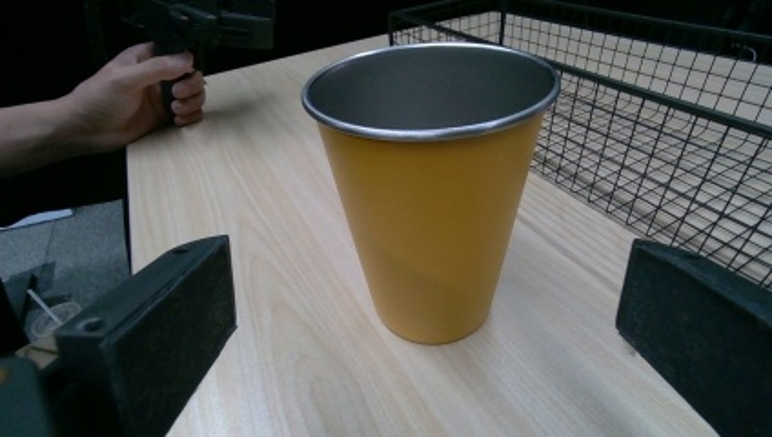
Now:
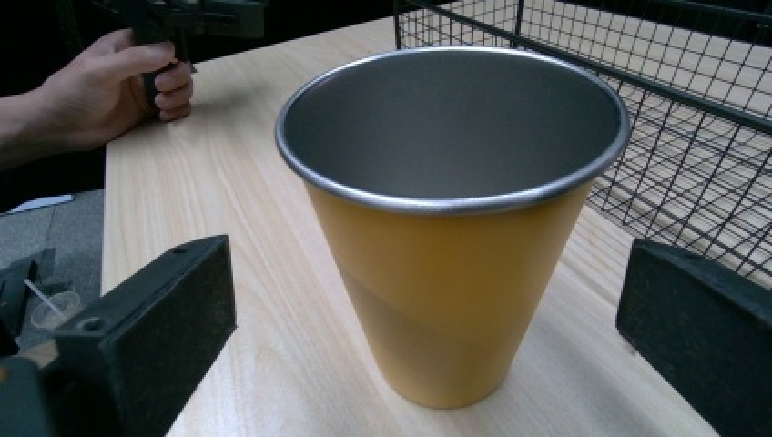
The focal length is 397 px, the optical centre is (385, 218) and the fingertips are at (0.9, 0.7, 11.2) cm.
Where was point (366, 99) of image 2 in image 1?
[369, 82]
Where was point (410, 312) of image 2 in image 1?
[404, 244]
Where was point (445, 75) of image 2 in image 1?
[431, 65]
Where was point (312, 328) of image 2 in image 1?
[319, 287]
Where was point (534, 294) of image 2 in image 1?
[506, 217]
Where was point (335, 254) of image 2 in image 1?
[345, 193]
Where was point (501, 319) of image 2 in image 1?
[478, 246]
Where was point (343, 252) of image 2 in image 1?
[351, 189]
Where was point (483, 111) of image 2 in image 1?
[463, 94]
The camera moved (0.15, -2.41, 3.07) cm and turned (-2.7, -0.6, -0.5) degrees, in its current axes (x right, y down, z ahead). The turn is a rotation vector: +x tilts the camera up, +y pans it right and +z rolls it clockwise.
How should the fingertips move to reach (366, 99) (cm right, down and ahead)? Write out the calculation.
Match in image 1: (369, 82)
Lens distortion: small
With the camera's turn undone = (369, 82) rotated by (2.7, 0.6, 0.5) degrees = (374, 61)
Parallax in y = 61 - 99 = -38 px
Pixels from centre = 61 - 218 = -157 px
Depth = (focal length * move down - pixels from centre * move ahead) / parallax = (397 * (-2.41) - (-157) * 3.07) / (-38) = (-956.77 - (-481.99)) / (-38) = -474.78 / (-38) = 12.5 cm
Right of the camera = (x - centre x) * depth / focal length = (366 - 385) * 12.5 / 397 = -0.6 cm
Down from the camera = (y - centre y) * depth / focal length = (99 - 218) * 12.5 / 397 = -3.7 cm
From the fingertips = (right, down, depth) - fingertips = (-0.6, -3.7, 12.5) - (0.9, 0.7, 11.2) = (-1.5, -4.4, 1.3) cm
Between the fingers? no
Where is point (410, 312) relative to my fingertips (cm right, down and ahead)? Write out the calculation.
Match in image 1: (404, 244)
Lens distortion: small
With the camera's turn undone = (404, 244) rotated by (2.7, 0.6, 0.5) degrees = (408, 225)
Parallax in y = 225 - 312 = -87 px
Pixels from centre = 225 - 218 = 7 px
Depth = (focal length * move down - pixels from centre * move ahead) / parallax = (397 * (-2.41) - 7 * 3.07) / (-87) = (-956.77 - 21.49) / (-87) = -978.26 / (-87) = 11.2 cm
Right of the camera = (x - centre x) * depth / focal length = (410 - 385) * 11.2 / 397 = 0.7 cm
Down from the camera = (y - centre y) * depth / focal length = (312 - 218) * 11.2 / 397 = 2.7 cm
From the fingertips = (right, down, depth) - fingertips = (0.7, 2.7, 11.2) - (0.9, 0.7, 11.2) = (-0.2, 2.0, 0.0) cm
Between the fingers? no
